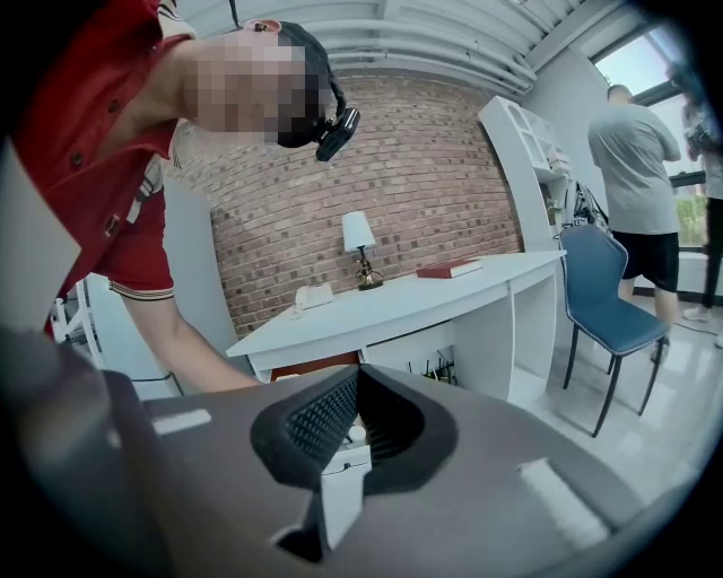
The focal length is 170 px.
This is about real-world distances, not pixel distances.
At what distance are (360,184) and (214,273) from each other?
0.99 m

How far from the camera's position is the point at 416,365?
92.7cm

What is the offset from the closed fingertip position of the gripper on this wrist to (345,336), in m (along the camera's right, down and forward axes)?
(-0.035, 0.069, 0.287)

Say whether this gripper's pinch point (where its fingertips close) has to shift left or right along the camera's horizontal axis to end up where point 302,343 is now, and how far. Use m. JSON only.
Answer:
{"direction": "left", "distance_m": 0.138}

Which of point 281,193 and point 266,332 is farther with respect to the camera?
point 281,193

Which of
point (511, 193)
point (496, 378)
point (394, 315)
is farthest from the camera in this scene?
point (511, 193)

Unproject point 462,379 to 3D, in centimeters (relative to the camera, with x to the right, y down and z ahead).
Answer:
(61.0, 57.8, 87.8)

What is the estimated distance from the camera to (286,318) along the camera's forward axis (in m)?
0.60

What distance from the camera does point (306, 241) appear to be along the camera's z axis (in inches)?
36.59

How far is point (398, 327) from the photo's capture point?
405 mm

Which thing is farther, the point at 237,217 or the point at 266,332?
the point at 237,217

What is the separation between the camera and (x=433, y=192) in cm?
98.4

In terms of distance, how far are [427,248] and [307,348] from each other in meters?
0.90

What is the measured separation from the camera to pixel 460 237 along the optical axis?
102.5 centimetres

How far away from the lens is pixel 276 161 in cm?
86.1

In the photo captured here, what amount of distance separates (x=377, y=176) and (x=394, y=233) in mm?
372

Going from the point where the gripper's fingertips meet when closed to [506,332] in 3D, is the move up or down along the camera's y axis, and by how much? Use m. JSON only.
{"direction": "down", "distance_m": 0.127}

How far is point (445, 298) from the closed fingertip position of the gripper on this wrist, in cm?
36.2

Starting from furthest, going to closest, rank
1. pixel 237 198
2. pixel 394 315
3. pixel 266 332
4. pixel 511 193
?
pixel 511 193, pixel 237 198, pixel 266 332, pixel 394 315

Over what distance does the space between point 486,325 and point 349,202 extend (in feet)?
3.12

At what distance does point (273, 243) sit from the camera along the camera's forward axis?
0.91 metres

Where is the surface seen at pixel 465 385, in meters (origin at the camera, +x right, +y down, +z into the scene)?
(0.619, 0.602, 0.846)

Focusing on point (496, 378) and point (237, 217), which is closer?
point (496, 378)

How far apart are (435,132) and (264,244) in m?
1.42

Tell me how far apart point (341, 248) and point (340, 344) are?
2.179ft

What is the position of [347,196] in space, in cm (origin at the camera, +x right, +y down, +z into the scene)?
(-9.0, -52.1, 93.4)

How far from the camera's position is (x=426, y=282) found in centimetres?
62.9
